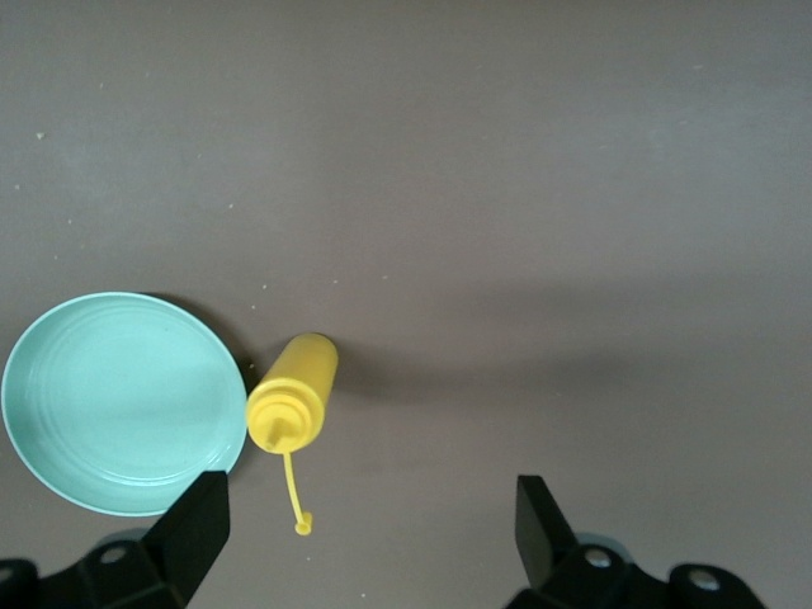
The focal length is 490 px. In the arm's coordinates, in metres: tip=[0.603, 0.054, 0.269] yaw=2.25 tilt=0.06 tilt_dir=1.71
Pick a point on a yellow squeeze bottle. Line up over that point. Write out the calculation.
Yellow squeeze bottle: pixel (288, 400)
Going straight down, the gripper lands at: (377, 328)
Gap right in the image ≈ -0.053 m
Gap up in the image ≈ -0.014 m
Image right, in the arm's axes = (cos(yaw), sin(yaw)) = (cos(2.25), sin(2.25)) = (-0.628, 0.778)
Image up, in the arm's axes = (-sin(yaw), cos(yaw)) = (-0.778, -0.628)
Move = gap right * image right + gap up * image up = -0.053 * (-0.628, 0.778) + (-0.014) * (-0.778, -0.628) = (0.044, -0.032) m
New position = tip + move = (0.603, 0.054) + (0.044, -0.032) = (0.647, 0.022) m
Distance to move = sqrt(0.044^2 + (-0.032)^2) = 0.054 m
Lined up before moving (within 0.02 m)? 0.054 >= 0.02, so no
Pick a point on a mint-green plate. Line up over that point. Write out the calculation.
Mint-green plate: pixel (122, 393)
Going straight down, the gripper lands at: (377, 328)
Gap right in the image ≈ -0.223 m
Gap up in the image ≈ -0.051 m
Image right, in the arm's axes = (cos(yaw), sin(yaw)) = (cos(2.25), sin(2.25)) = (-0.628, 0.778)
Image up, in the arm's axes = (-sin(yaw), cos(yaw)) = (-0.778, -0.628)
Move = gap right * image right + gap up * image up = -0.223 * (-0.628, 0.778) + (-0.051) * (-0.778, -0.628) = (0.180, -0.141) m
New position = tip + move = (0.603, 0.054) + (0.180, -0.141) = (0.783, -0.087) m
Distance to move = sqrt(0.180^2 + (-0.141)^2) = 0.229 m
Lined up before moving (within 0.02 m)? 0.229 >= 0.02, so no
